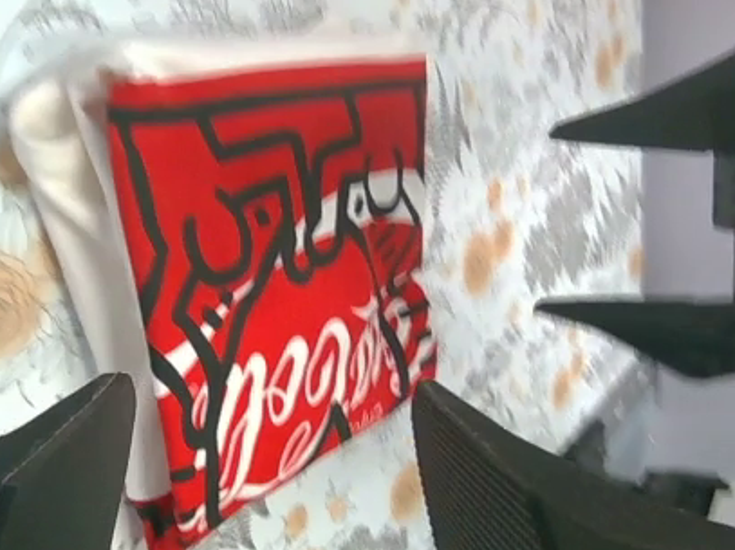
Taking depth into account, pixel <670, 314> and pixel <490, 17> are 30cm apart.
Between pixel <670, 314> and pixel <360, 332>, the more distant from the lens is pixel <360, 332>.
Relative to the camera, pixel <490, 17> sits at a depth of 52cm.
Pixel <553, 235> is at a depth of 64cm.
